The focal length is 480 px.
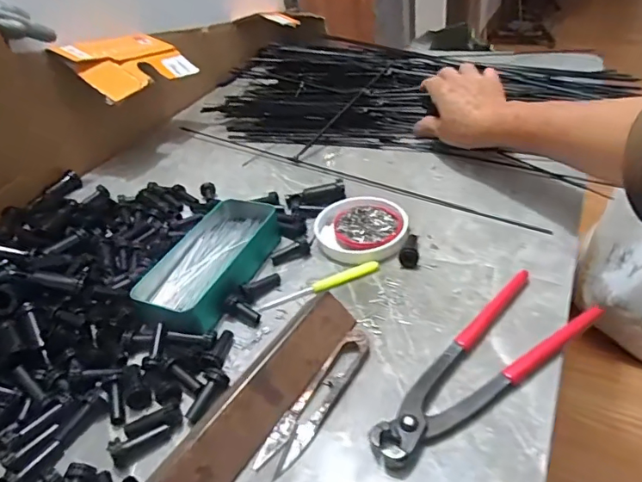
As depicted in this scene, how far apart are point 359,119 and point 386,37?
1189 mm

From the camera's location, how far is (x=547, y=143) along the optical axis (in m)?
0.443

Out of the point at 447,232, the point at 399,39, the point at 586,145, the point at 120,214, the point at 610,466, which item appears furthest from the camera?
the point at 399,39

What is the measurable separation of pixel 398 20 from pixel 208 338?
5.051 ft

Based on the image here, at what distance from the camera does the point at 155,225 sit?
1.700ft

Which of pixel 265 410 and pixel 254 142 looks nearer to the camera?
pixel 265 410

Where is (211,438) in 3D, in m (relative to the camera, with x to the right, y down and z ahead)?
(-0.068, 0.123, 0.300)

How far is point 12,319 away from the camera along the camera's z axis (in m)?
0.395

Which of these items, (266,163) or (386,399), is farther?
(266,163)

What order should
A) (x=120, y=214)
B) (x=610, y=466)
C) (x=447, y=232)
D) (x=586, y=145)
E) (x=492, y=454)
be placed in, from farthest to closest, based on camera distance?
(x=610, y=466) → (x=120, y=214) → (x=447, y=232) → (x=586, y=145) → (x=492, y=454)

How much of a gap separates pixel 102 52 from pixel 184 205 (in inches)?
10.15

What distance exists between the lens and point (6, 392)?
0.360 m

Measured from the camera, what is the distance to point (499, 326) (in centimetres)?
37.0

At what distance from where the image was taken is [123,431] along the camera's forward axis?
0.333 metres

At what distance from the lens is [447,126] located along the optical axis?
527 millimetres

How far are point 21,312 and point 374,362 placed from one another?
293mm

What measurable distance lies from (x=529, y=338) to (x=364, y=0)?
1.760 meters

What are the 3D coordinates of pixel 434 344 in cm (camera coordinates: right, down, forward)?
(8.5, 7.8, 36.5)

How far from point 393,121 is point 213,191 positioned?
9.92 inches

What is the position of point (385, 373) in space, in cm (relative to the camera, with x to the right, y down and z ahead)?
(4.7, 9.6, 35.1)

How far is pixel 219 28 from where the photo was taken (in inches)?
33.58

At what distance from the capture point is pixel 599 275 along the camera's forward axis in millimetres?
1167

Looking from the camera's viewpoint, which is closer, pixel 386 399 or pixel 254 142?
pixel 386 399
